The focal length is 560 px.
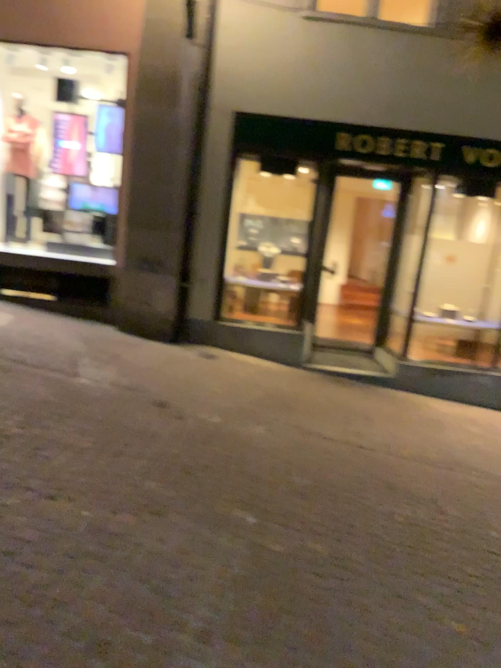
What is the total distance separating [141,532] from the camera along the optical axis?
2.54 metres

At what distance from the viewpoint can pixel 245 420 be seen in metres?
4.69

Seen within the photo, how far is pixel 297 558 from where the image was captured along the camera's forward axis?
2.66 metres

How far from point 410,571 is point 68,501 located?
1716 mm

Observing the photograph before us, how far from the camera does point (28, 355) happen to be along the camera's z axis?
4918 millimetres

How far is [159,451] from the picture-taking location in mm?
3566

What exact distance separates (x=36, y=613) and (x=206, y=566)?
75cm

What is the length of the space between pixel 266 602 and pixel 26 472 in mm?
1397

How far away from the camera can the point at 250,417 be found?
479cm

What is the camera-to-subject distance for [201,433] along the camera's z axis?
4121mm

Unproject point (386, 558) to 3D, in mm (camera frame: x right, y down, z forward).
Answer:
(701, 1190, 2881)

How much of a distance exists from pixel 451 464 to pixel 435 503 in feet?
3.17

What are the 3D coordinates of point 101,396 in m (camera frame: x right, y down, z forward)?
(-1.16, 0.55, 4.39)

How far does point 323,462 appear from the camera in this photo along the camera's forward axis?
160 inches

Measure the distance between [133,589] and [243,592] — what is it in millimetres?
449

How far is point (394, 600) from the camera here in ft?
8.26

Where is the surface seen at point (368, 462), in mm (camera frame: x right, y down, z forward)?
(903, 1031, 4281)
